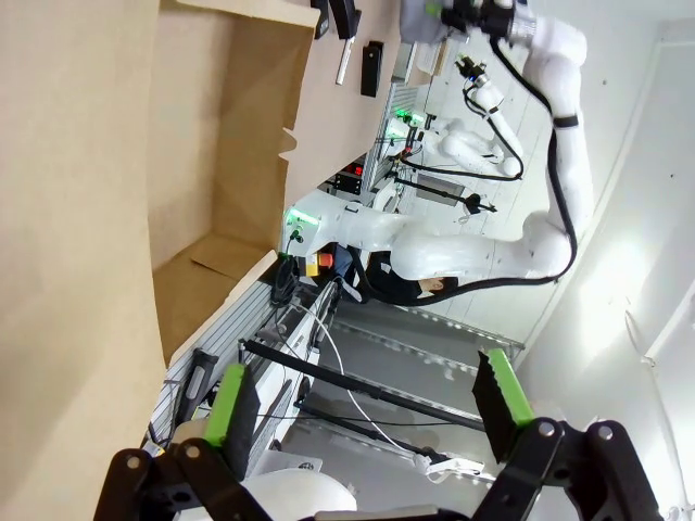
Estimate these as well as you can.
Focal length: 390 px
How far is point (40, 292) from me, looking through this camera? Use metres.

0.11 m

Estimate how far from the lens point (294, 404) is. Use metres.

1.47 m

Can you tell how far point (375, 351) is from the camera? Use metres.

3.98 m

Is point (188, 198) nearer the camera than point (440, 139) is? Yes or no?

Yes

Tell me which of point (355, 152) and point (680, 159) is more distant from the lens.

Point (680, 159)

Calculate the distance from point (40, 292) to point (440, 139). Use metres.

2.07 m

